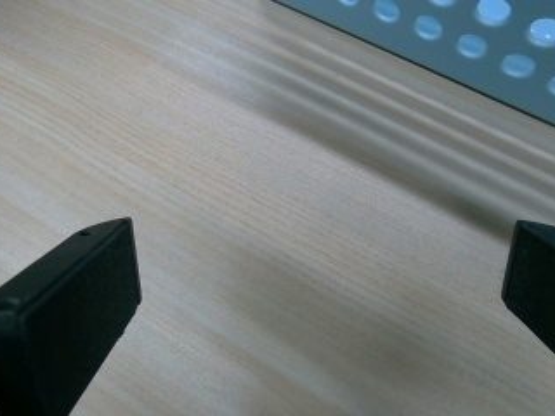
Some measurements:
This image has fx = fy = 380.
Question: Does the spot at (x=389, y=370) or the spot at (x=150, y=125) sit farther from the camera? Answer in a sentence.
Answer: Between the spot at (x=389, y=370) and the spot at (x=150, y=125), the object deeper in the scene is the spot at (x=150, y=125).

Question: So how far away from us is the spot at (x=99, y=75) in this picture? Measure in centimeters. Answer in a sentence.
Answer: Relative to the camera, the spot at (x=99, y=75) sits at a depth of 15.9 cm.

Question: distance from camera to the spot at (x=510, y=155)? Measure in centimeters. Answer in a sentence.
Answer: The distance between the lens and the spot at (x=510, y=155) is 13.0 cm.

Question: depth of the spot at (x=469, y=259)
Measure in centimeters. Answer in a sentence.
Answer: Along the camera's viewing axis, the spot at (x=469, y=259) is 12.4 cm out.

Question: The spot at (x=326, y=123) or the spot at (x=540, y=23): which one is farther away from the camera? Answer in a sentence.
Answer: Depth comparison of the spot at (x=326, y=123) and the spot at (x=540, y=23): the farther is the spot at (x=326, y=123).

